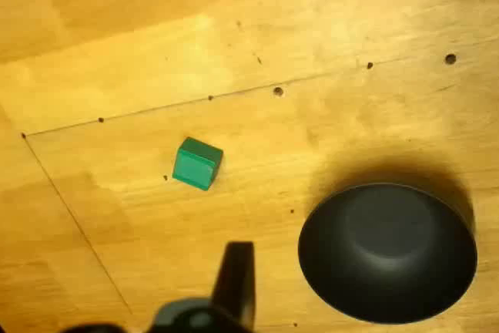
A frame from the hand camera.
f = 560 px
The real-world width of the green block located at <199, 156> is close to 4 cm.
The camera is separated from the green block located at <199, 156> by 59 cm.
